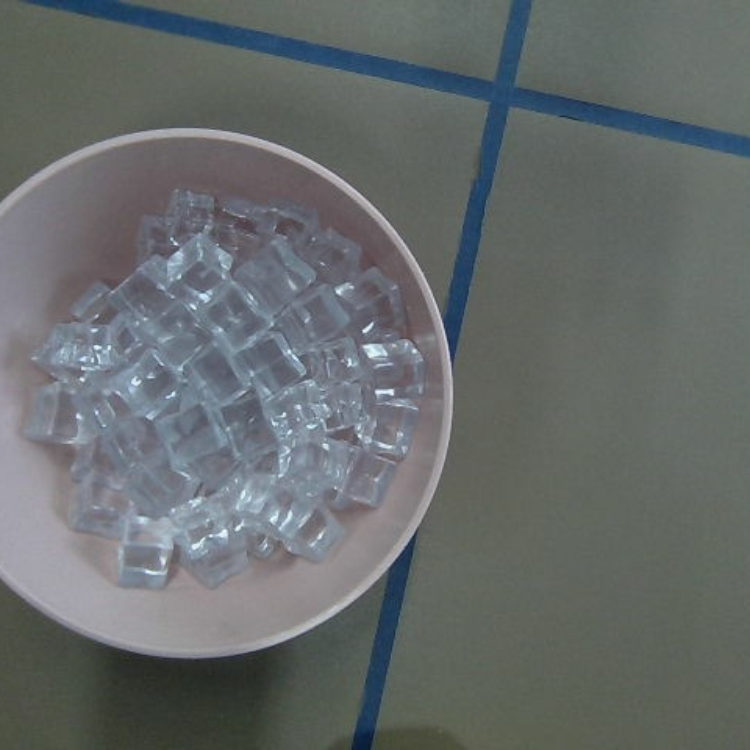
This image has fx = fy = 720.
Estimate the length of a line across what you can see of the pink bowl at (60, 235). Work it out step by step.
Physical span ≈ 19.9 cm
Edges: (187, 130), (187, 657)
Span in pixels = 657 − 130 = 527 px
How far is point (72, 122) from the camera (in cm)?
36.6
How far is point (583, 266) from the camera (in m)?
0.369
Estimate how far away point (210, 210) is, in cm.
32.2
